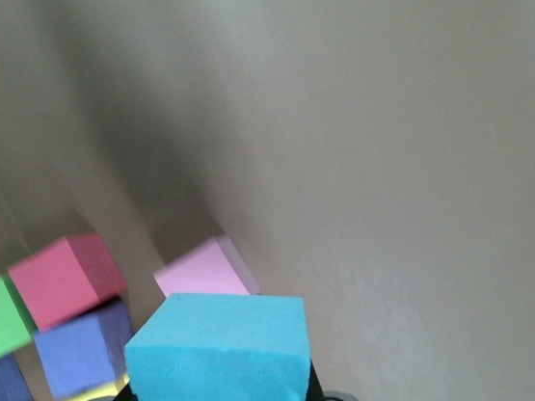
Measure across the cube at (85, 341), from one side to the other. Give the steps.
Real size ≈ 5.8 cm
Edges: (76, 318), (101, 384)
Size in the image = sqrt((101 - 76)^2 + (384 - 318)^2) = 71 px
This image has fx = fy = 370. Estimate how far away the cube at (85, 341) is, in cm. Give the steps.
Depth = focal length * real size / size in the image = 370 * 5.8 / 71 = 30.2 cm
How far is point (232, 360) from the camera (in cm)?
12.0
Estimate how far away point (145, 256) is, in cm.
36.3
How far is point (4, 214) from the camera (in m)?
0.372
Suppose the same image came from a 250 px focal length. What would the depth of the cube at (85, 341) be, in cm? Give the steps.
Depth = focal length * real size / size in the image = 250 * 5.8 / 71 = 20.4 cm
